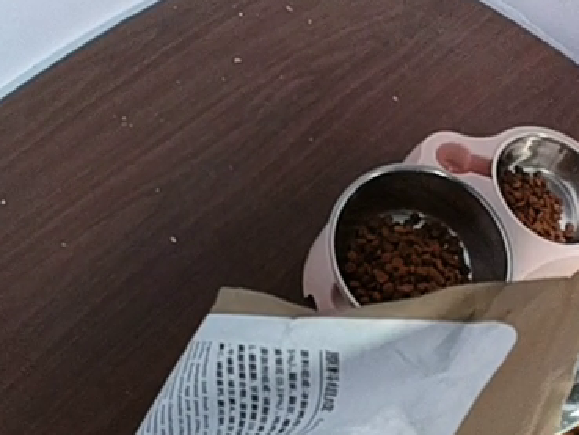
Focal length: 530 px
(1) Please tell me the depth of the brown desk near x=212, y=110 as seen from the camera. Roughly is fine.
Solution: 51 cm.
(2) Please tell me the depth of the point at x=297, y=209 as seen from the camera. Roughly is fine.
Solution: 45 cm.
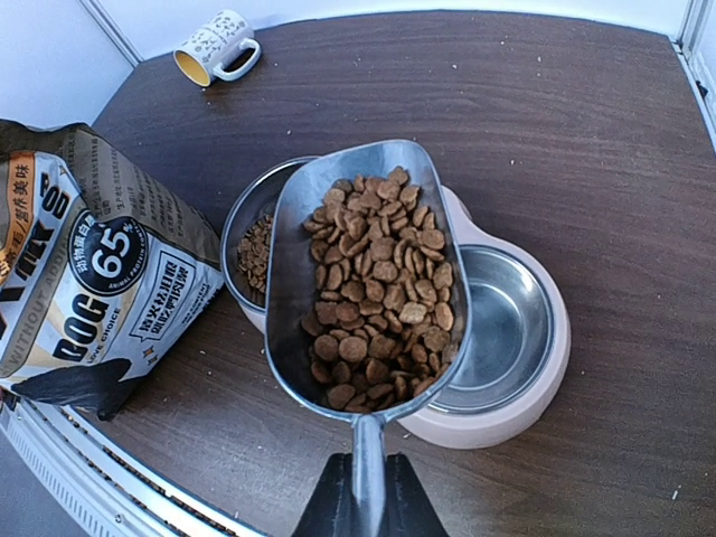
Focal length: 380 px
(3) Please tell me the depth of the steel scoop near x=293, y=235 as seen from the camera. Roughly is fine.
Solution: 13 cm.
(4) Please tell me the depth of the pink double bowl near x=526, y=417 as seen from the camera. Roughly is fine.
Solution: 22 cm.
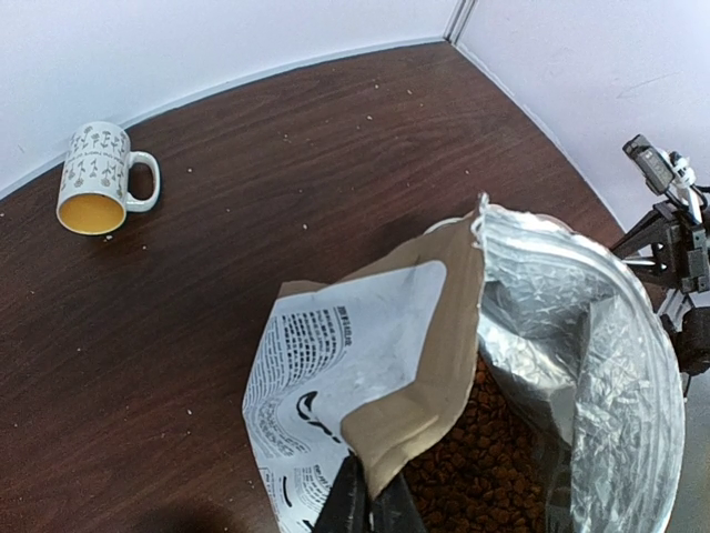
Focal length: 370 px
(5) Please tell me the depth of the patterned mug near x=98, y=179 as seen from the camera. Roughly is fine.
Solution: 33 cm.
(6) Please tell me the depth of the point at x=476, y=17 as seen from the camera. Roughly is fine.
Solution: 67 cm.
